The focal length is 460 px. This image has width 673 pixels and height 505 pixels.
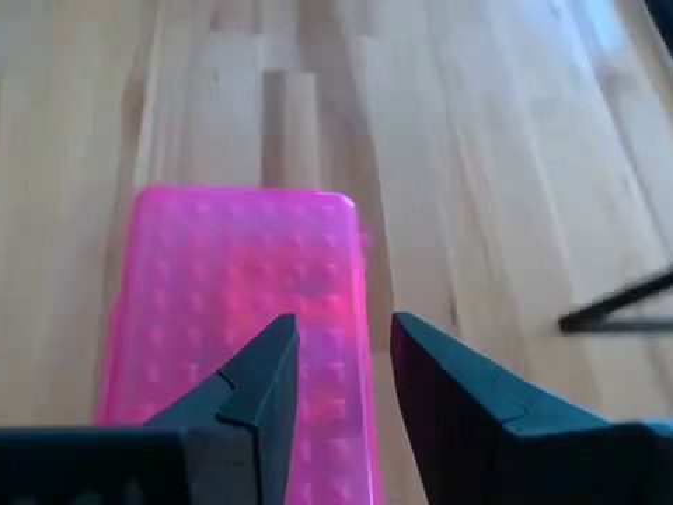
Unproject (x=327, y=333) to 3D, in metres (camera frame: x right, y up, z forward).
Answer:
(-0.005, -0.040, 0.223)

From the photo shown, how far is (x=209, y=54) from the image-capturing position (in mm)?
365

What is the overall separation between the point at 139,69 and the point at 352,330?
0.273 metres

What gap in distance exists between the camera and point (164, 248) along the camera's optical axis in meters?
0.223

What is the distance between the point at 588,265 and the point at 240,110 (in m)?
0.289

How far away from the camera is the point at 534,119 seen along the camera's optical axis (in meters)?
0.404

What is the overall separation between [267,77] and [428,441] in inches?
13.46

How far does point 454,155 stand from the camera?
370 mm

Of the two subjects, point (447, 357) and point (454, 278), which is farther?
point (454, 278)

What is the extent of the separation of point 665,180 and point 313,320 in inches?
13.96

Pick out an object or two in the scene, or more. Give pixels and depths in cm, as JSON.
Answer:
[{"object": "pink lid", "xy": [230, 267], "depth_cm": 22.7}]

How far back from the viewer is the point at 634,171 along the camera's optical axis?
0.400 meters

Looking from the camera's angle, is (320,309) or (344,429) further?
(320,309)

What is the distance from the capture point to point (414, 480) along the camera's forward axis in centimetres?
26.1

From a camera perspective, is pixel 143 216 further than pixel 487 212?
No

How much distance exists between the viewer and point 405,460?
26.4 cm

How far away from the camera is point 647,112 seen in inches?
17.11

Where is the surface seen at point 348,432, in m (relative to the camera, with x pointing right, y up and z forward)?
(0.005, -0.082, 0.205)
